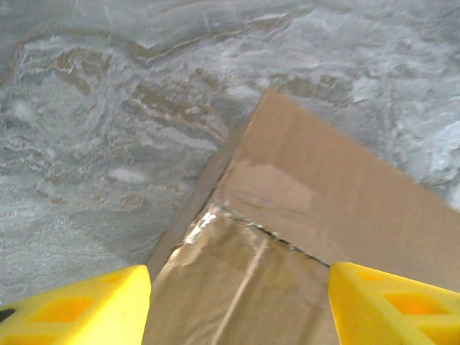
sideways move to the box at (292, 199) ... Right by 0.026 m
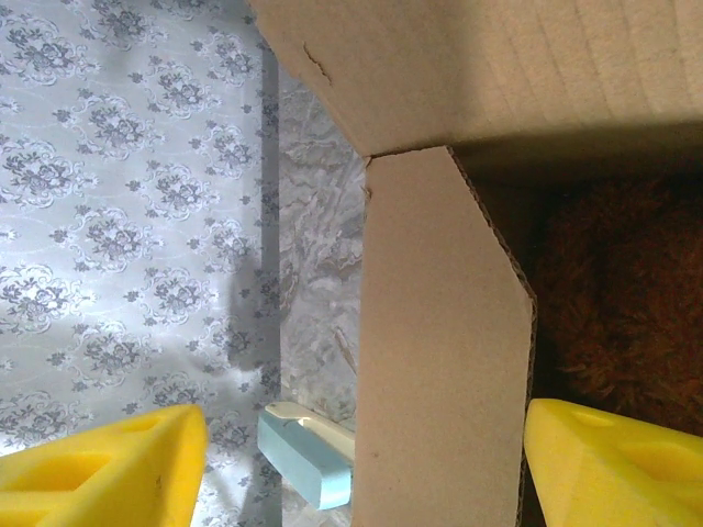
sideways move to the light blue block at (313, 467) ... Left by 0.037 m
